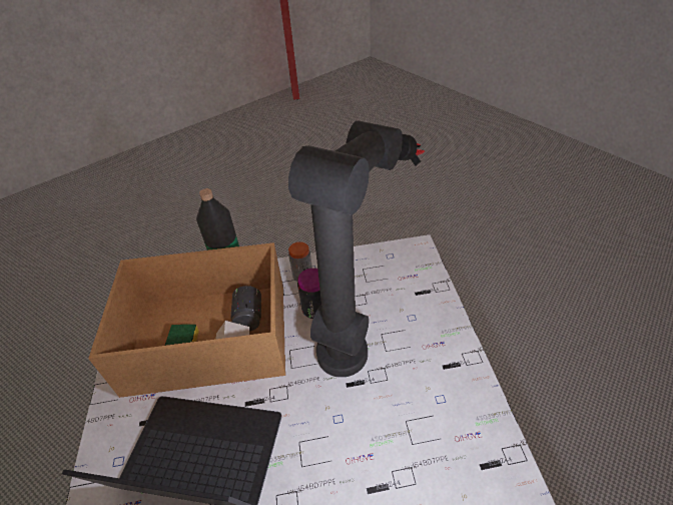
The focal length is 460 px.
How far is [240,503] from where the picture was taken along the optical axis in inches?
32.07

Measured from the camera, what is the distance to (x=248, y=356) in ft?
3.450

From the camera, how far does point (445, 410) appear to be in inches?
40.78

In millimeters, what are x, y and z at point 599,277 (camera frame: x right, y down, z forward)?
(1345, 126, 2299)

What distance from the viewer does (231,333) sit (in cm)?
113.3

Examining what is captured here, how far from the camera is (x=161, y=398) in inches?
42.92

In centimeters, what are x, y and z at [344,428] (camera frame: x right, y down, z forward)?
(1.6, 39.4, 102.1)

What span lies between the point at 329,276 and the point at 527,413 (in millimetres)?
1342

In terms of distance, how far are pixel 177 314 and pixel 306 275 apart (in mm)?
392

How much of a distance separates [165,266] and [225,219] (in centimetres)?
20.6

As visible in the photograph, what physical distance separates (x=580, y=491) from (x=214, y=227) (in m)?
1.549

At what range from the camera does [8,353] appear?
7.168 ft

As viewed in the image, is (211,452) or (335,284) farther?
(211,452)

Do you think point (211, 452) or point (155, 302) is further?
point (155, 302)

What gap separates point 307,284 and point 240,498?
0.495m

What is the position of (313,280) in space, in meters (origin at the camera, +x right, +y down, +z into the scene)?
(-0.058, 0.071, 1.176)

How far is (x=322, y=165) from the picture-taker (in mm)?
746

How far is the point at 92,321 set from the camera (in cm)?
229.3

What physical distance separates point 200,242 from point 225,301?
1447mm

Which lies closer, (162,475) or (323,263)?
(323,263)

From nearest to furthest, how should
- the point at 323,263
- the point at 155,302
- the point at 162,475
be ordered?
1. the point at 323,263
2. the point at 162,475
3. the point at 155,302

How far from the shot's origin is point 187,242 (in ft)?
8.751

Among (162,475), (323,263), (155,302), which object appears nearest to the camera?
(323,263)
